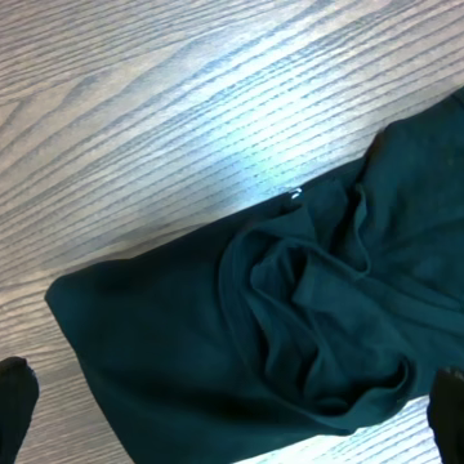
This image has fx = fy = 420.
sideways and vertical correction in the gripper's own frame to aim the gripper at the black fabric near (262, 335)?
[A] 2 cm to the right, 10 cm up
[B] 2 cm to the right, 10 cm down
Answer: B
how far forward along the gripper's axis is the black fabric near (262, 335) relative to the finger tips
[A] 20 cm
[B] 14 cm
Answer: B
